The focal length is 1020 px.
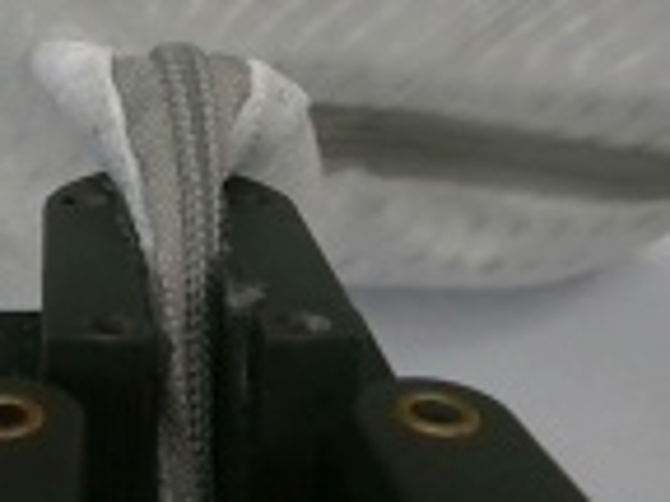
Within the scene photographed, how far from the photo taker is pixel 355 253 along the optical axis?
0.569 feet

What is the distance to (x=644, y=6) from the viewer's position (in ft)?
0.542

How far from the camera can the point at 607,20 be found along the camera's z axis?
0.165 metres

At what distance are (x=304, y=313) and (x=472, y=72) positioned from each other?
3.54 inches

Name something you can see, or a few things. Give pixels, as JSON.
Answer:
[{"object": "grey zipper", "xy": [188, 137]}]

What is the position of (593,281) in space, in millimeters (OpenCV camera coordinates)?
(43, 5, 188)

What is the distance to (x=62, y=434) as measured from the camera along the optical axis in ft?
0.224

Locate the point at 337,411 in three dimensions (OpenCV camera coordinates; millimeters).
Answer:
(0, 12, 80)

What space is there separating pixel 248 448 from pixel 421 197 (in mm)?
95

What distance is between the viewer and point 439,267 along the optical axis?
178mm

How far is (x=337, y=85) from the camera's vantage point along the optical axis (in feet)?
0.526

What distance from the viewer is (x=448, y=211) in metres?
0.172

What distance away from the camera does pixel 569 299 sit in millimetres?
187
